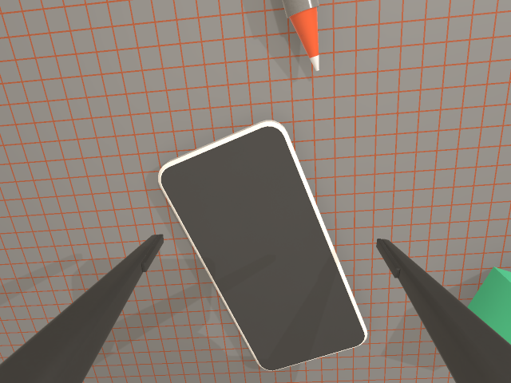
Prompt: What two moves in the plane normal to the approach direction would put the TCP in line with the phone?
Response: Correction is 0 cm left and 2 cm down.

Prompt: How should I move, left or right, to get my gripper in line with the spot at pixel x=1, y=0?
Response: Left.

Prompt: Looking at the image, does the spot at pixel x=248, y=195 sit to the right of the end effector? Write 1 for yes and 0 for no.
Response: 0

Prompt: How far in the gripper's pointing direction does the phone lie beyond the fingertips?
Response: 4 cm ahead.

Prompt: In the image from the wrist camera, what shift lines the gripper up on the spot at pixel x=322, y=140?
Response: Go 3 cm right and 4 cm up.

Prompt: What's the along-axis gap between the gripper tips and the spot at pixel x=1, y=0?
Response: About 4 cm along the axis.

